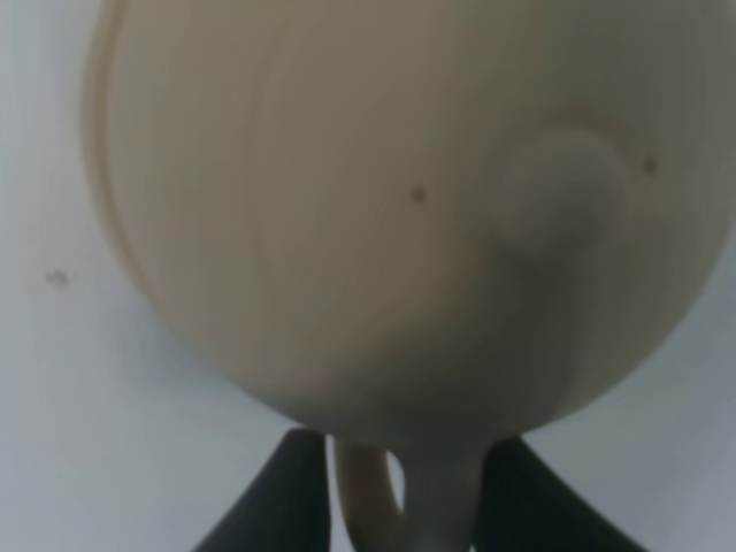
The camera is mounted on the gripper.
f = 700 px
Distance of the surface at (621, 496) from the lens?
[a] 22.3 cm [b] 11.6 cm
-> a
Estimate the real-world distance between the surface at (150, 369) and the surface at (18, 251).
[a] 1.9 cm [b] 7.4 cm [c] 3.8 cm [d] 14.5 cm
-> c
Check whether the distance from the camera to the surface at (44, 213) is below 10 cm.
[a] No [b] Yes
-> a
